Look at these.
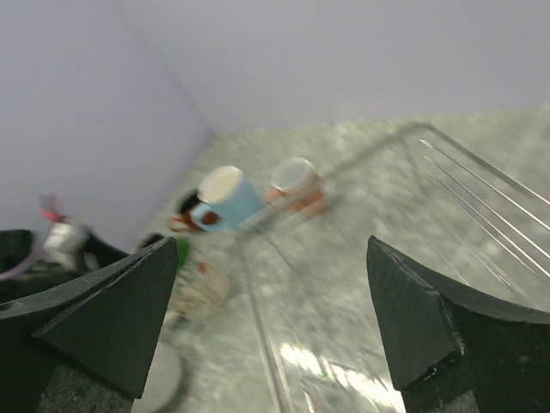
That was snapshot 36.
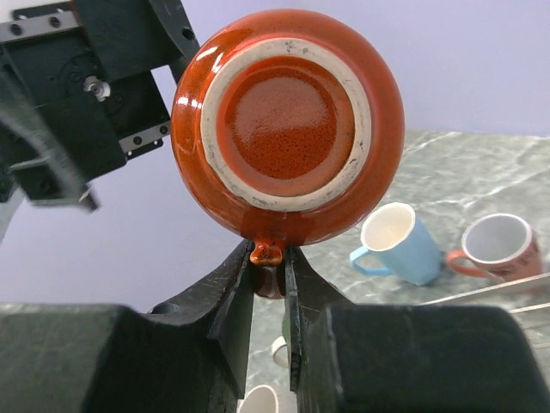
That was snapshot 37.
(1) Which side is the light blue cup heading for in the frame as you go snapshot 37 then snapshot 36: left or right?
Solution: left
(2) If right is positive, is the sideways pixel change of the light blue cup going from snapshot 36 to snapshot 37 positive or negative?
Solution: positive
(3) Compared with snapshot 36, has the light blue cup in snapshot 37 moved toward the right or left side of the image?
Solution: right
